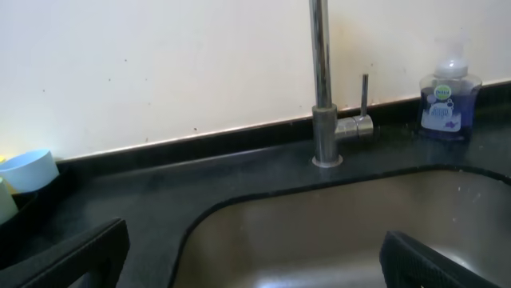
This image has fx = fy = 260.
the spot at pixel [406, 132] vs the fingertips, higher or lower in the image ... higher
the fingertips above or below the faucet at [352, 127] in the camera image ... below
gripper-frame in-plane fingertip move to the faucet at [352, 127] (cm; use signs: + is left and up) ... [-14.3, -8.8]
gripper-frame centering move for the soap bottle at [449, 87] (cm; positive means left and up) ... [-29.0, -3.4]
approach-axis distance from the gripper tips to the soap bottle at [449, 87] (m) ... 0.320
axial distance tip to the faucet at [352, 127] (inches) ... 11.5
